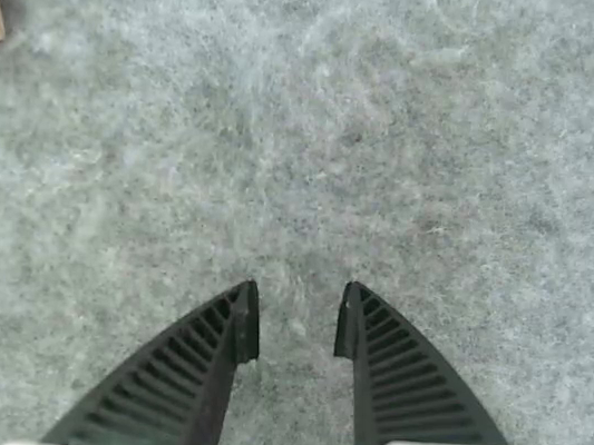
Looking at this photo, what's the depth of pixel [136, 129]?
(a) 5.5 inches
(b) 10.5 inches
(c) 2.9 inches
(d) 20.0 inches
a

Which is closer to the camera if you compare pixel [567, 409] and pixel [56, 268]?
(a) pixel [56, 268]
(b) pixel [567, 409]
a

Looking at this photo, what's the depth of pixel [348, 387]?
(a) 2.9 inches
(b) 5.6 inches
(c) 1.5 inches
b

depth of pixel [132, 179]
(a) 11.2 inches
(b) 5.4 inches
b

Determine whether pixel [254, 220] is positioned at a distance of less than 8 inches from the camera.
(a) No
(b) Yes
b

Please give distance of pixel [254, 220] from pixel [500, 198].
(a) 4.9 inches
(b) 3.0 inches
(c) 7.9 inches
b

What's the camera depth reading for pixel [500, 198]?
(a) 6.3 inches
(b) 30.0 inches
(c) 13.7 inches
a

